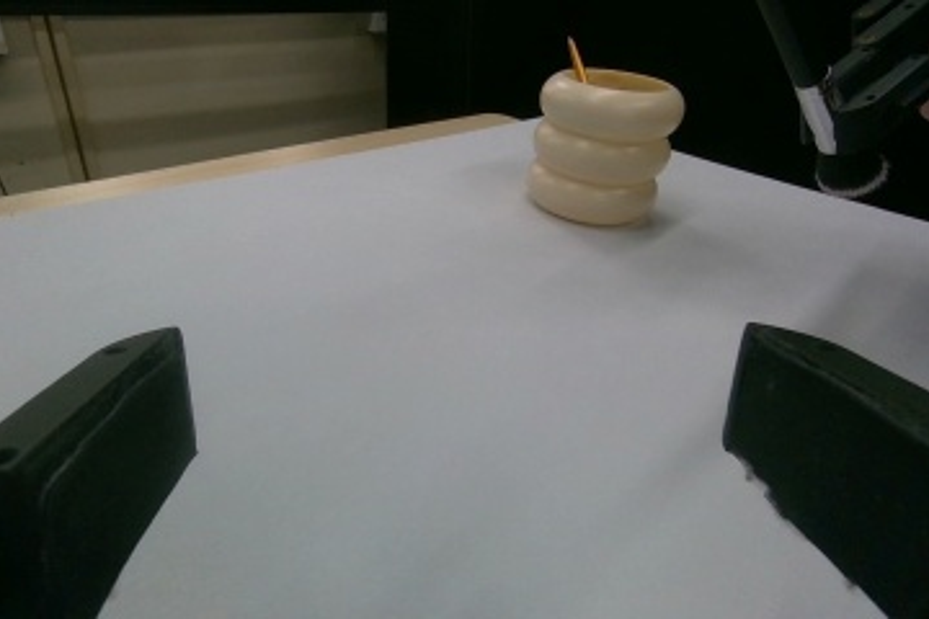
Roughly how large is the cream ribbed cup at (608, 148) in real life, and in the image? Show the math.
Physical size ≈ 9.7 cm
Edges: (534, 137), (667, 157)
Size in the image = √((667 − 534)² + (157 − 137)²) = 134 px
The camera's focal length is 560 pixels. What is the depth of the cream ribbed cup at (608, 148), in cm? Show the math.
Distance = focal length × physical size / size in the image = 560 × 9.7 / 134 = 40.5 cm
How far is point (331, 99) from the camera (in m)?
1.768
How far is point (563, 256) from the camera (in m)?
0.383
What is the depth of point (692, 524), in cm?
20.6
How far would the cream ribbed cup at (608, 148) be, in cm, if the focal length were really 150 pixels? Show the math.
Distance = focal length × physical size / size in the image = 150 × 9.7 / 134 = 10.9 cm
